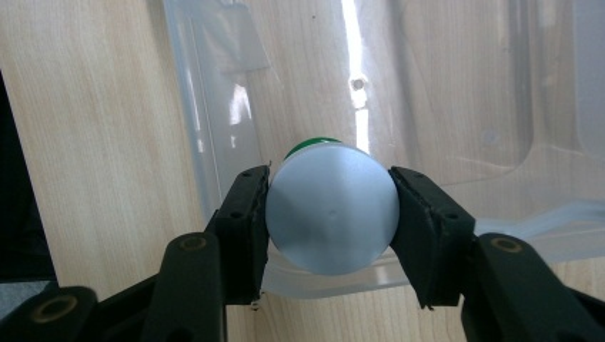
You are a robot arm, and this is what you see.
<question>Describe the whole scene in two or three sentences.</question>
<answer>A black two-fingered gripper is holding an object with a round, pale grey-white top and a bit of green showing behind it. Below is a clear plastic container on a light wood-grain surface. A dark area is visible at the left edge.</answer>
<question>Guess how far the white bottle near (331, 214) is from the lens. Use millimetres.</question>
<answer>88 mm.</answer>
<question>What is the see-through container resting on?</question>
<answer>The container is resting on a light wood-grain surface.</answer>
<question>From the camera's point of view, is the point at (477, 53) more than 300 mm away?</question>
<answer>No.</answer>
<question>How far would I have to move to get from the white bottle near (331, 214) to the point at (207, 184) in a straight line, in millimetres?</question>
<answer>132 mm.</answer>
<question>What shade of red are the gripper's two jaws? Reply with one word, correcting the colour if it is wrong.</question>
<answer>Black</answer>
